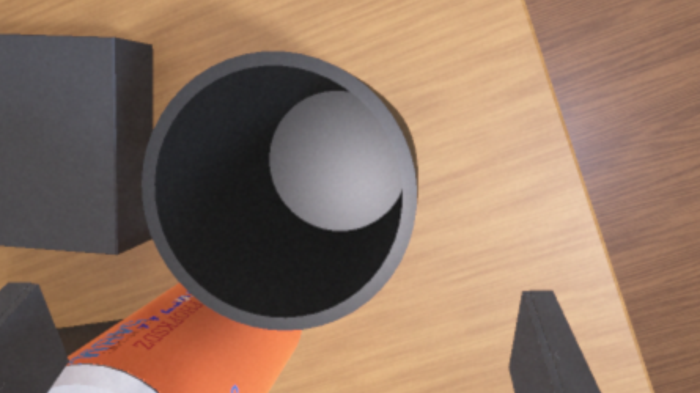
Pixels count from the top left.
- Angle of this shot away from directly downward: 15 degrees
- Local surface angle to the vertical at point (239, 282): 3 degrees
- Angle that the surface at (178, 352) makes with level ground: 90 degrees
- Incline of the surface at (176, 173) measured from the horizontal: 88 degrees
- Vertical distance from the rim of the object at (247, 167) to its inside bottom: 4 inches
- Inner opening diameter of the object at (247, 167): 3 inches
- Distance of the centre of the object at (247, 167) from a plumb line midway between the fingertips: 1 inch
